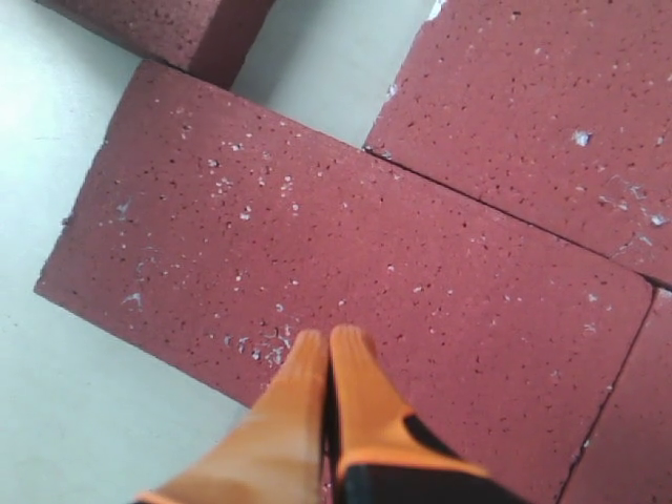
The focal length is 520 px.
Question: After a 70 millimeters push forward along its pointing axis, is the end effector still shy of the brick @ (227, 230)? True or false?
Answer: true

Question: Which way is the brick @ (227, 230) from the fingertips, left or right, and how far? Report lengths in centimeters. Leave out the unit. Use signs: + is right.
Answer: -4.5

